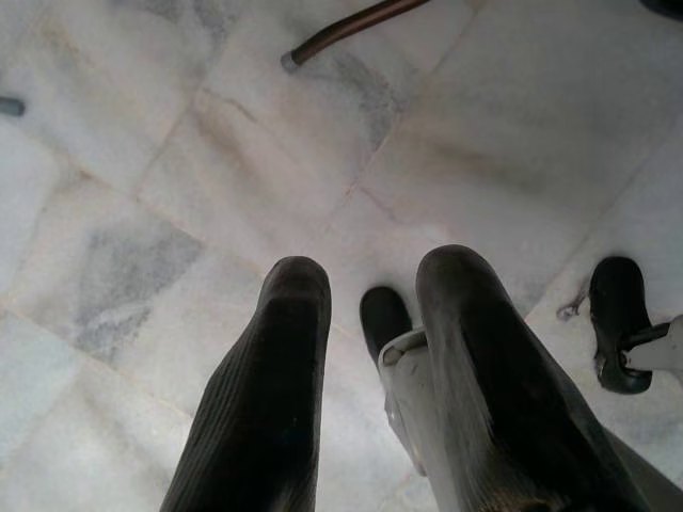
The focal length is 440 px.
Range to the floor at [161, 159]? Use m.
Approximately 0.661 m.

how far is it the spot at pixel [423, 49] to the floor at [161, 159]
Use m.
I get 0.430 m.

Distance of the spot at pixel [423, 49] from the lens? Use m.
Roughly 0.649 m.

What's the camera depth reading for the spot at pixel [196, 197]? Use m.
I'd estimate 0.658 m.

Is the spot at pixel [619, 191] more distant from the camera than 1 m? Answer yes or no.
No

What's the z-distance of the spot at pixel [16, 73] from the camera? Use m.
That's 0.675 m.

